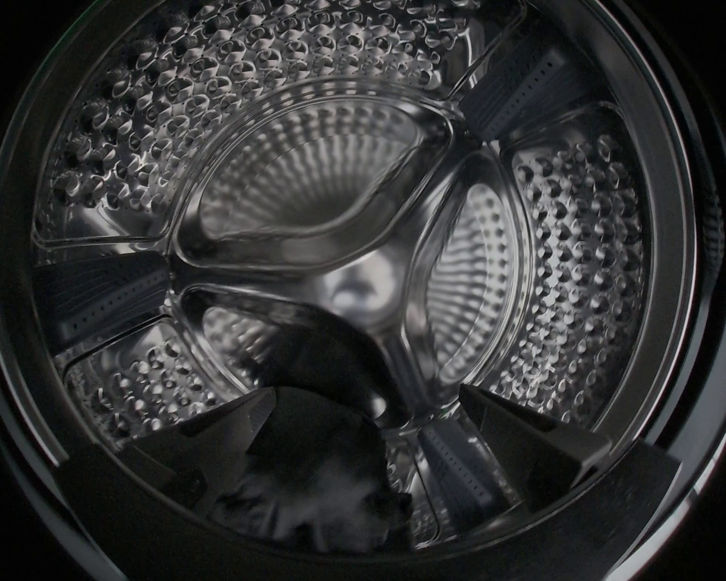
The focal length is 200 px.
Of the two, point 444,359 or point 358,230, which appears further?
point 444,359

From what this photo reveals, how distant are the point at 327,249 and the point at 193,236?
0.568 ft

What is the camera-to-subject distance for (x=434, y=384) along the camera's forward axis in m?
0.239

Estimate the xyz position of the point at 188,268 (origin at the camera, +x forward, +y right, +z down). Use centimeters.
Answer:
(18.4, -20.5, -2.6)

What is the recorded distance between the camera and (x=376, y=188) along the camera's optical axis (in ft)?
0.592

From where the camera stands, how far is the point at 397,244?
0.502ft

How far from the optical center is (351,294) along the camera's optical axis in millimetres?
150

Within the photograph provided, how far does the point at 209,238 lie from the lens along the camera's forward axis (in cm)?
18.4

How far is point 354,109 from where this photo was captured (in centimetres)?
17.0

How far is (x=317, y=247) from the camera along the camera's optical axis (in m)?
0.172

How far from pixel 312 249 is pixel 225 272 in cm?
9.3

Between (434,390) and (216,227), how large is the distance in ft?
1.104

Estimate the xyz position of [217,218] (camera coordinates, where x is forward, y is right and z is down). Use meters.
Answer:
(0.182, -0.162, -0.081)

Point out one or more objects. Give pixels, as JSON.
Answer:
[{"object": "dark garment", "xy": [318, 463]}]

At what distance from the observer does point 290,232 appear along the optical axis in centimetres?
16.9

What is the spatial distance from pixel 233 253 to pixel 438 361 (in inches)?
10.52
